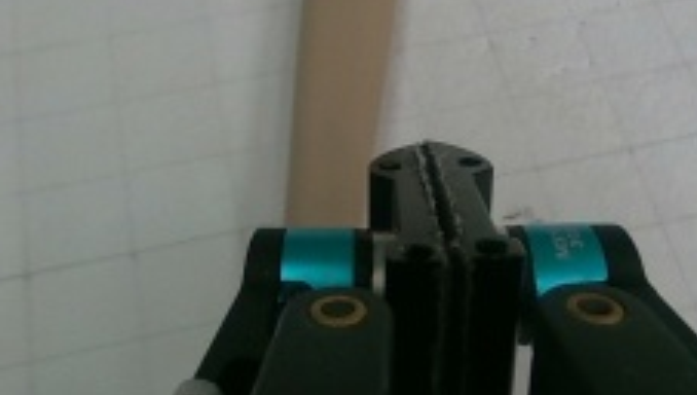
Query: Determine whether pixel column 106, row 297 or pixel column 309, row 303 is closer to the camera.
Result: Pixel column 309, row 303
Query: How distant is the spoon handle at column 346, row 7 from pixel column 309, row 303 in cm?
Result: 10.7 cm
Query: Guess how far the spoon handle at column 346, row 7 is from the lens. Answer in cm.
Result: 16.0 cm
Query: i need the depth for pixel column 621, row 316
Answer in cm.
Result: 6.8 cm
Query: What is the distance between the camera and pixel column 198, row 13 in cm?
Result: 17.3 cm
Query: Which one is closer to the lens, pixel column 257, row 75 or pixel column 569, row 303, in this image?
Result: Pixel column 569, row 303
Query: If I'm looking through this camera, how far away is pixel column 38, row 4 in cm?
Result: 17.4 cm
Query: how far pixel column 198, row 13 from pixel column 106, row 297
Answer in cm.
Result: 7.5 cm
